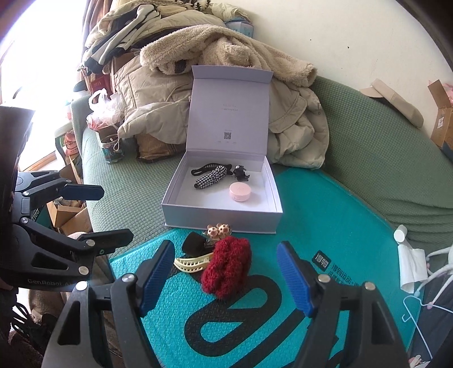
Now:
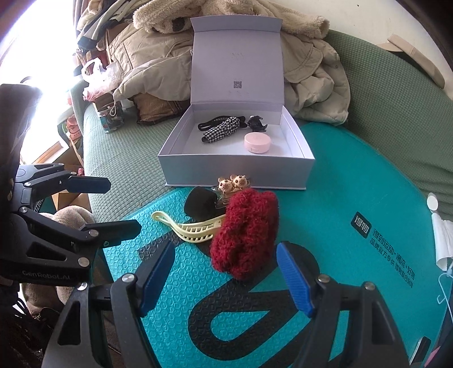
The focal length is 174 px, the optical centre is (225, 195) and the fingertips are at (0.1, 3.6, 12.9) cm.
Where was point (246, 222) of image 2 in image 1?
[226, 262]
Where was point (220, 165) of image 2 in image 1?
[209, 214]
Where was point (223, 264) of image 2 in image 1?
[210, 288]
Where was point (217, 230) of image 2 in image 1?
[206, 264]
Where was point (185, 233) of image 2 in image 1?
[182, 265]
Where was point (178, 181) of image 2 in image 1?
[176, 223]
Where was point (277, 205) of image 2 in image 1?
[249, 250]
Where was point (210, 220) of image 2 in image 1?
[200, 256]
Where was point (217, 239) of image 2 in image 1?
[206, 272]
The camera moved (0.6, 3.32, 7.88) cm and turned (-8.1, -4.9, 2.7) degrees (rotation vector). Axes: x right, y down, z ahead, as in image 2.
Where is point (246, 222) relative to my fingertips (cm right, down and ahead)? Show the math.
Match in image 1: (226, 262)
Lens distortion: too large to triangulate
Depth by eye ≈ 16.0 cm
Right of the camera = (x - centre x) × depth / focal length = (246 - 225) × 16.0 / 174 = 1.9 cm
Down from the camera = (y - centre y) × depth / focal length = (222 - 195) × 16.0 / 174 = 2.5 cm
From the fingertips = (right, down, depth) - fingertips = (1.9, 2.5, 16.0) - (0.1, 3.6, 12.9) = (1.8, -1.1, 3.1) cm
Would the fingertips close on that exact spot? no
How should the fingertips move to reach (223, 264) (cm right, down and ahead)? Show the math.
Match in image 1: (210, 288)
Lens distortion: too large to triangulate
Depth by eye ≈ 15.4 cm
Right of the camera ≈ -0.2 cm
Down from the camera ≈ 6.5 cm
From the fingertips = (right, down, depth) - fingertips = (-0.2, 6.5, 15.4) - (0.1, 3.6, 12.9) = (-0.3, 2.9, 2.5) cm
Would the fingertips close on that exact spot? no
